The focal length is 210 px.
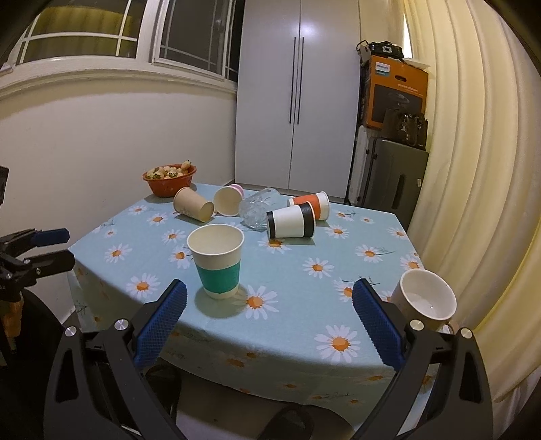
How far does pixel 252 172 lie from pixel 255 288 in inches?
64.19

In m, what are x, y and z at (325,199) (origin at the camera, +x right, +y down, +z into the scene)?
(0.136, -0.060, 0.476)

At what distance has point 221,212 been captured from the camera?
514 mm

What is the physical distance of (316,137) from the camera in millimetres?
1547

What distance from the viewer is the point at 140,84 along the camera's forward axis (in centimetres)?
65.0

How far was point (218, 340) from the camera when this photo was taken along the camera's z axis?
23.1 cm

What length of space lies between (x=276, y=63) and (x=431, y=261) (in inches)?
70.33

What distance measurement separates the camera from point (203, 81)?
1.070 meters

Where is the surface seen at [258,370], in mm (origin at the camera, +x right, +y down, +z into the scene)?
(-14, 208, 245)

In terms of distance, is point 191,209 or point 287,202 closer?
point 191,209

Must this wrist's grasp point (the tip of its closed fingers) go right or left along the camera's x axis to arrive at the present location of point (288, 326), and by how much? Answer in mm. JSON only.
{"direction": "right", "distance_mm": 26}

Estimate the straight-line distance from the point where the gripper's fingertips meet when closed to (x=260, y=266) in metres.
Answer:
0.229

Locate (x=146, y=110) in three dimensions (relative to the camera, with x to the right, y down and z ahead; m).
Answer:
(-0.579, -0.546, 0.752)

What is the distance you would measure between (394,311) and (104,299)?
0.474 meters

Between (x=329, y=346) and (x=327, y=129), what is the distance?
1617 mm

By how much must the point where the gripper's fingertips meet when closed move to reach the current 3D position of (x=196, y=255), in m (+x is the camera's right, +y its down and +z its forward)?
(-0.087, 0.000, 0.110)

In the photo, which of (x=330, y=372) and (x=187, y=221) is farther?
(x=187, y=221)

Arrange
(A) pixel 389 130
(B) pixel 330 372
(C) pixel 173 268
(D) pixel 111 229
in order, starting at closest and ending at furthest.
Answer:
(B) pixel 330 372 < (C) pixel 173 268 < (D) pixel 111 229 < (A) pixel 389 130

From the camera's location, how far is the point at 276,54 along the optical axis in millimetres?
1277

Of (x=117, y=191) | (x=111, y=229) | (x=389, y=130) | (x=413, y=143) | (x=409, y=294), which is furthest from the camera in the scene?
(x=389, y=130)

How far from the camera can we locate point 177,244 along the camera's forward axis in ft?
1.301

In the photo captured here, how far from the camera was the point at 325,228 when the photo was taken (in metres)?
0.484

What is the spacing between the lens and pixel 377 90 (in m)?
1.017

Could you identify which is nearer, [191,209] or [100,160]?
[191,209]

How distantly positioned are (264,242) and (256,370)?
24.7 cm

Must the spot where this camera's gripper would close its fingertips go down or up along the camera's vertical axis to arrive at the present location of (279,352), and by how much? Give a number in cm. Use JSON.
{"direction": "down", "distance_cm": 11.7}

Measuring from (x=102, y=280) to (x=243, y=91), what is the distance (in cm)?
173.8
